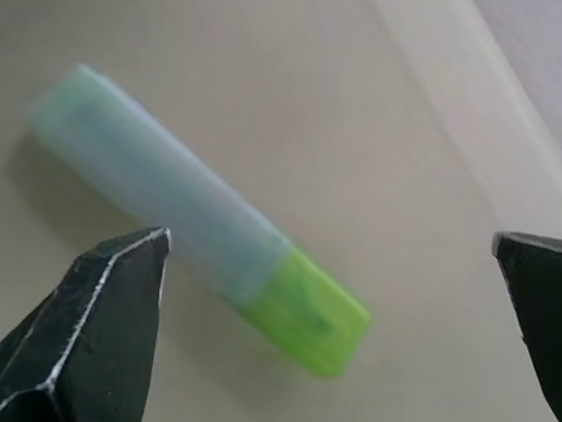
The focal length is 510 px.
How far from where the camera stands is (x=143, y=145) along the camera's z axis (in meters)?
0.140

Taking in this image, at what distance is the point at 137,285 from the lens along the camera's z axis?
0.084 m

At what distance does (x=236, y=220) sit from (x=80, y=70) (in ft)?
0.196

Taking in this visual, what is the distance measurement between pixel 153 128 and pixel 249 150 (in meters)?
0.029

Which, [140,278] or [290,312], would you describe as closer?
[140,278]

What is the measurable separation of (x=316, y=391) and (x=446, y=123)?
9.8 centimetres

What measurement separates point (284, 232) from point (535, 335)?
7.7 centimetres

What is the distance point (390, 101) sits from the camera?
0.170 meters

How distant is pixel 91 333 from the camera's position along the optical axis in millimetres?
66

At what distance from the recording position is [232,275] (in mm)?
140

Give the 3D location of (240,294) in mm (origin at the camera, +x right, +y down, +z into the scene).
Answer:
(-11, 22, 140)

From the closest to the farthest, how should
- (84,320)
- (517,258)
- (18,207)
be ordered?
1. (84,320)
2. (517,258)
3. (18,207)

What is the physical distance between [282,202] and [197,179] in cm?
2.6

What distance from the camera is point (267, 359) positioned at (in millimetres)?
139

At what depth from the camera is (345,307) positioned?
0.148 meters

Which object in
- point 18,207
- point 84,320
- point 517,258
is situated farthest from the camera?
point 18,207

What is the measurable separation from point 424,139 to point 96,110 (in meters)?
0.103

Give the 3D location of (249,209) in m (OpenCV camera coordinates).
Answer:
(-0.009, -0.001, 0.147)

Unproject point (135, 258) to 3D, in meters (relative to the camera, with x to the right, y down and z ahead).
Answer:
(-0.023, 0.007, 0.083)

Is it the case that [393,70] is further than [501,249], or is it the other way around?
[393,70]

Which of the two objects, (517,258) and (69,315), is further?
(517,258)

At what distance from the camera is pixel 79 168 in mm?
137

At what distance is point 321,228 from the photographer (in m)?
0.154
